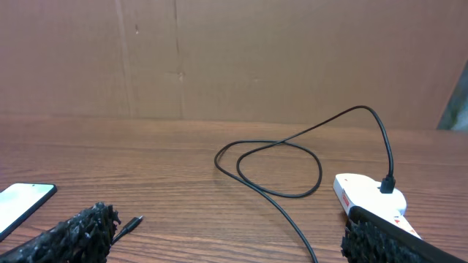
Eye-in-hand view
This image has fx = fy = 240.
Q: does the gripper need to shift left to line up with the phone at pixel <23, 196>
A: Yes
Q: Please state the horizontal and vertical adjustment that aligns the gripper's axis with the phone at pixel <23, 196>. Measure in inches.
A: 12.4 inches to the left and 6.6 inches down
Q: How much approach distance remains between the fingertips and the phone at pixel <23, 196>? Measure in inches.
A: 8.2 inches
